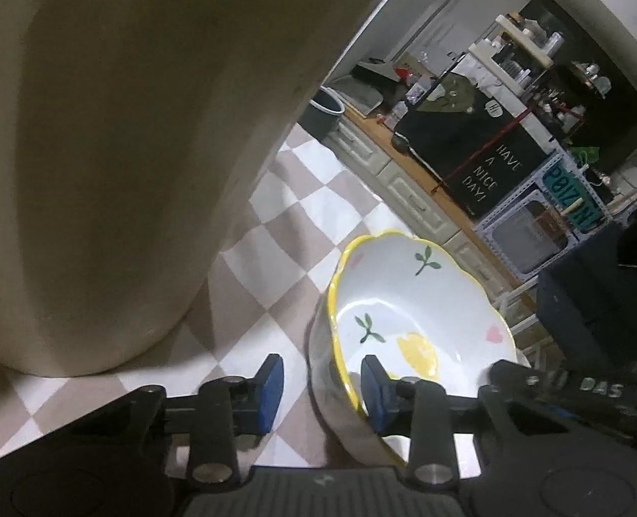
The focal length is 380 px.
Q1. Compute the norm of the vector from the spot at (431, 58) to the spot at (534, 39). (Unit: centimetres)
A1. 67.1 centimetres

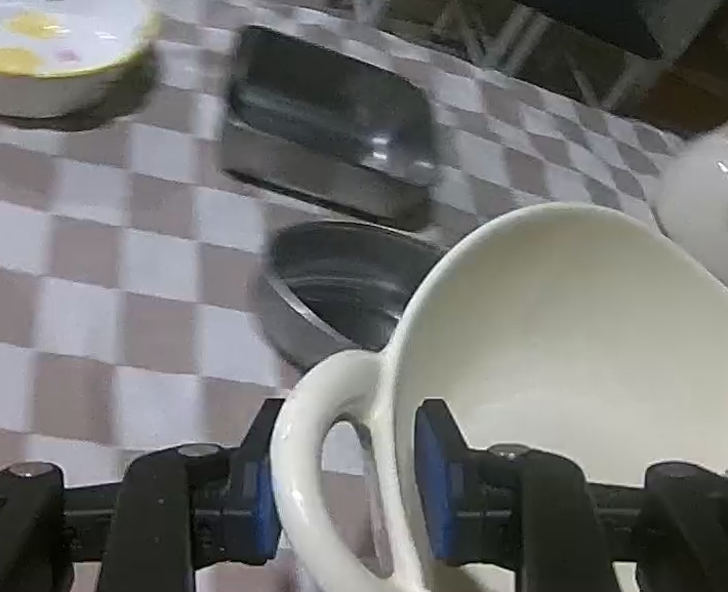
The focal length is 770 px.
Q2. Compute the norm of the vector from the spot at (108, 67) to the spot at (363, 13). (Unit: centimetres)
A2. 162.2 centimetres

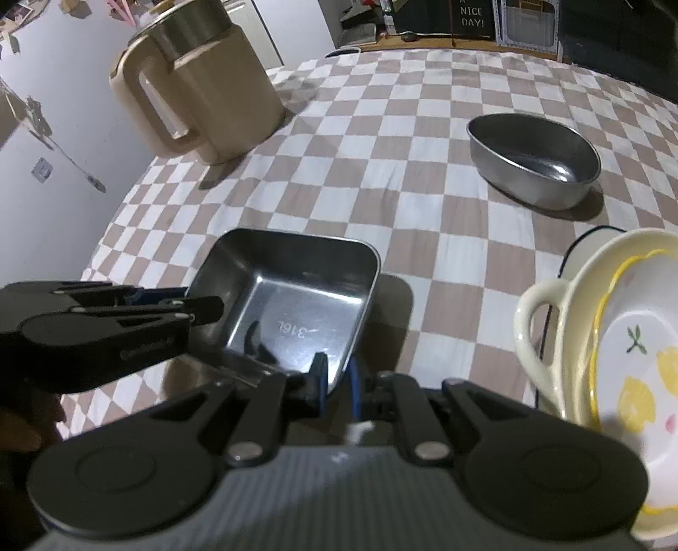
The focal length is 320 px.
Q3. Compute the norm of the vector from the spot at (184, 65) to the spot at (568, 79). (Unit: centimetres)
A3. 48.9 centimetres

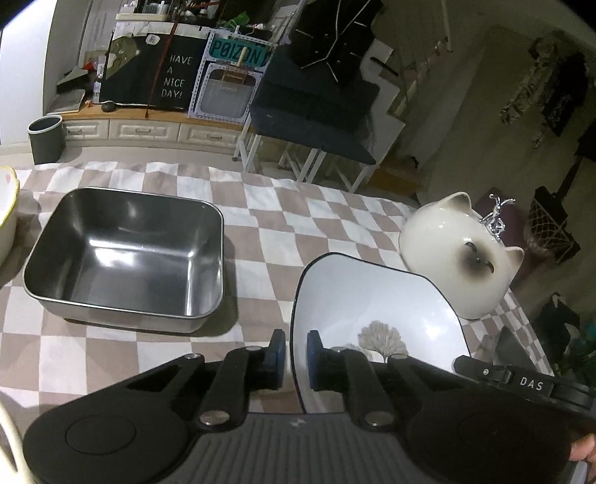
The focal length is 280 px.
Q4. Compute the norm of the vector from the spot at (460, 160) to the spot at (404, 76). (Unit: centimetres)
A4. 107.5 centimetres

